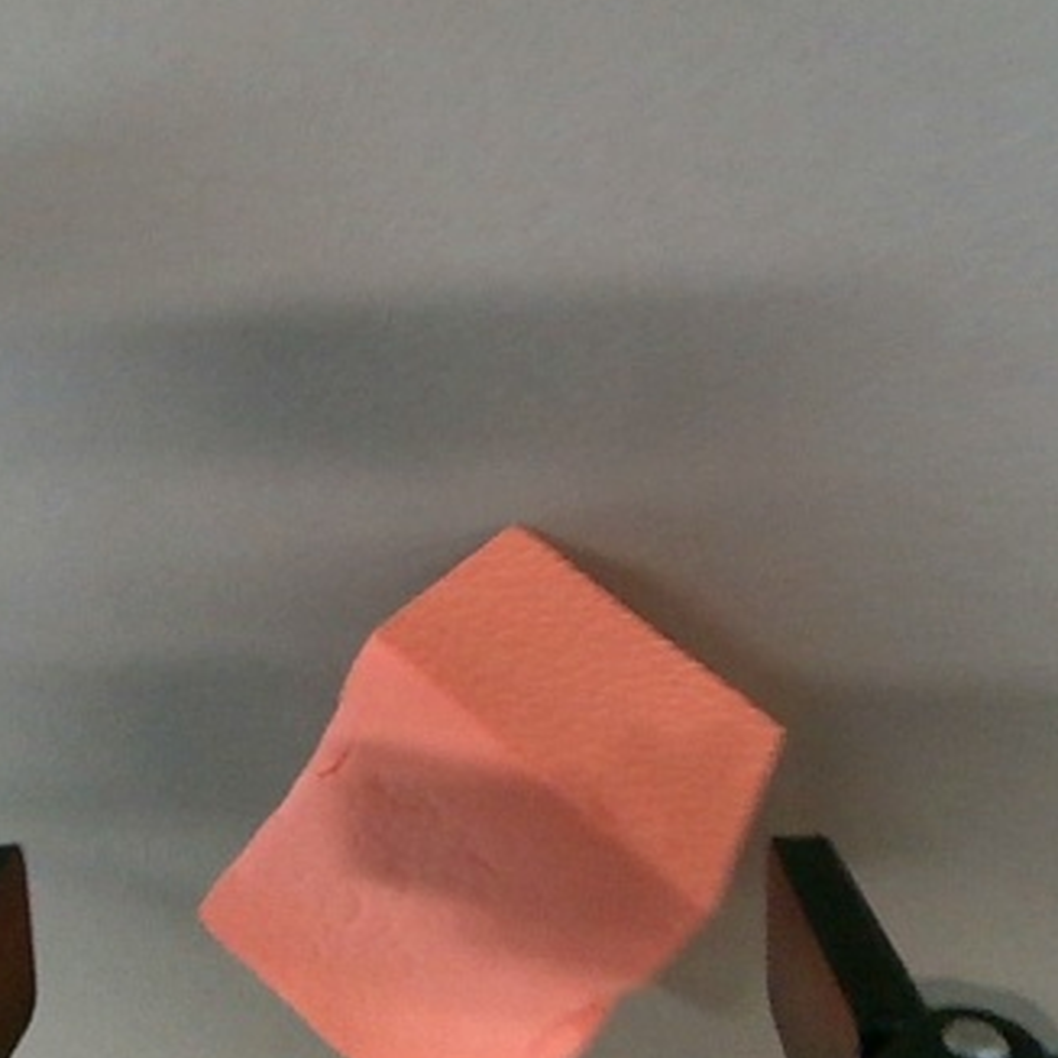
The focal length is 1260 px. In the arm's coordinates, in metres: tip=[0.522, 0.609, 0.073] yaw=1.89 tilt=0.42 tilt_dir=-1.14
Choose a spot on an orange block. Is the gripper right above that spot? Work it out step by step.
Orange block: at (496, 868)
Where the gripper would land: (468, 791)
Gap right in the picture ≈ 0.005 m
Gap up in the picture ≈ -0.011 m
Picture right, in the arm's axes = (cos(yaw), sin(yaw)) = (cos(1.89), sin(1.89)) = (-0.314, 0.949)
Picture up, in the arm's axes = (-sin(yaw), cos(yaw)) = (-0.949, -0.314)
Move = gap right × picture right + gap up × picture up = 0.005 × (-0.314, 0.949) + (-0.011) × (-0.949, -0.314) = (0.009, 0.008) m
Goal = tip + move = (0.522, 0.609) + (0.009, 0.008) = (0.531, 0.617) m
Distance to move = √(0.009² + 0.008²) = 0.012 m
Lined up (within 0.02 m)? 0.012 < 0.02, so yes
